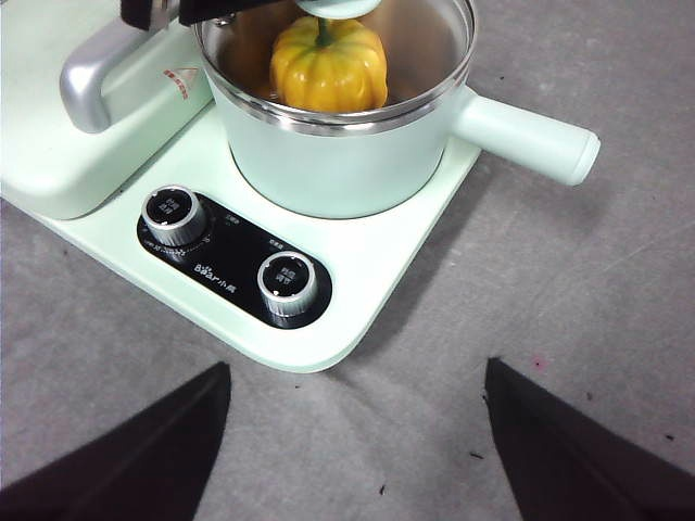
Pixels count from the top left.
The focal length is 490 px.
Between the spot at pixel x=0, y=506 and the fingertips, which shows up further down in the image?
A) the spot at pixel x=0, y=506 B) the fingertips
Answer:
A
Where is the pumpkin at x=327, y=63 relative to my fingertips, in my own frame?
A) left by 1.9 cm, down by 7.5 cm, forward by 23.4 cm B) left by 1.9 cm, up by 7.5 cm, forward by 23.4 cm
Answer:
B
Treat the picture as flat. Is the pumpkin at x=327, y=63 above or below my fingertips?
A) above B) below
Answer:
A
